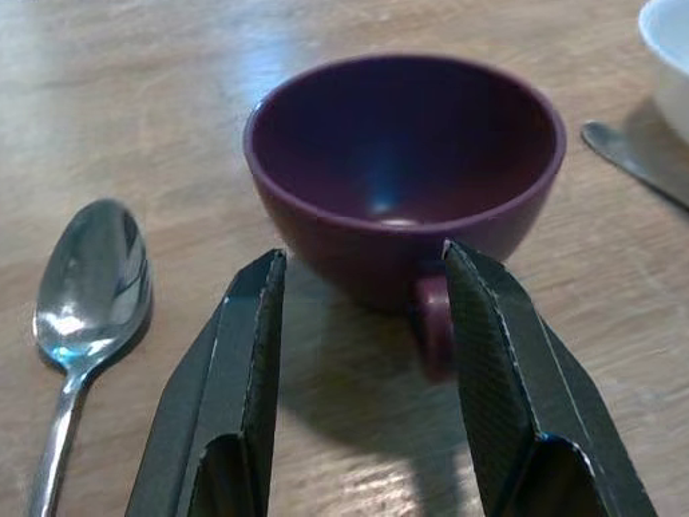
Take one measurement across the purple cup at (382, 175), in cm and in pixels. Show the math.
Physical span ≈ 9.1 cm
Opposite edges: (258, 106), (514, 249)
Span in pixels = √((514 − 258)² + (249 − 106)²) = 293 px
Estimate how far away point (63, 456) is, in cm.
16.0
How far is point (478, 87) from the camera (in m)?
0.194
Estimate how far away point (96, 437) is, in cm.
16.5
